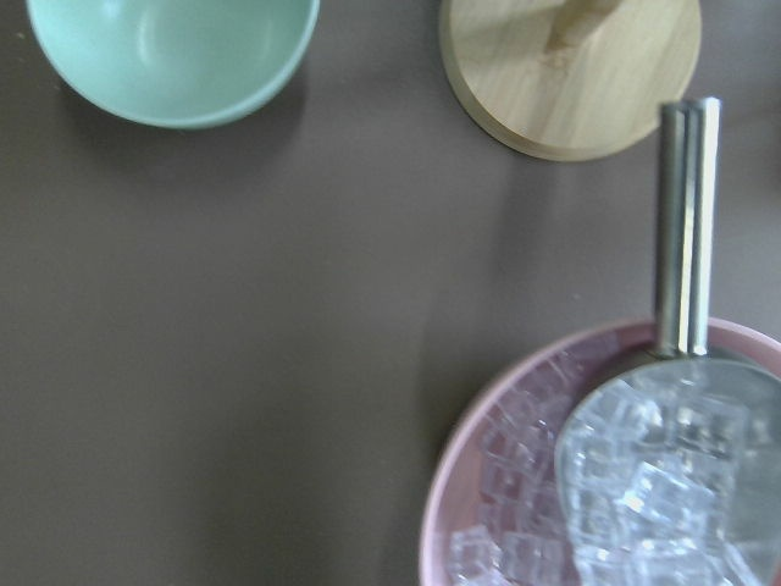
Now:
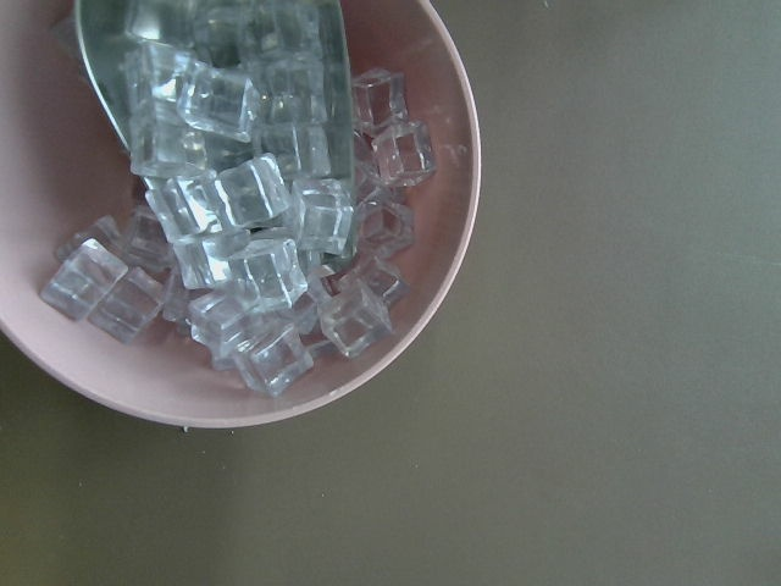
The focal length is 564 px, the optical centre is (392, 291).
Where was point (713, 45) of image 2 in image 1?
out of view
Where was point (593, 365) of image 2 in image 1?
out of view
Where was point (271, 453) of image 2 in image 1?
out of view
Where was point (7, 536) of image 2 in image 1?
out of view
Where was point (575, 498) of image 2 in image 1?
out of view
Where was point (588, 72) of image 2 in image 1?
out of view
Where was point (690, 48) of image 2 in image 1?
out of view
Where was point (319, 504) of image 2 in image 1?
out of view
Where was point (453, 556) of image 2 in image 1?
out of view
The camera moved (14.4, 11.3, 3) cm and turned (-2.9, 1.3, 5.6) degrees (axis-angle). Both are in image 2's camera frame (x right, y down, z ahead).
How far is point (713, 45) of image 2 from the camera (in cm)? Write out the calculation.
In image 1: out of view, so can't triangulate
Estimated depth ≈ 31.8 cm
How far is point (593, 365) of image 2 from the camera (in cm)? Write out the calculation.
In image 1: out of view, so can't triangulate
Estimated depth ≈ 32.3 cm
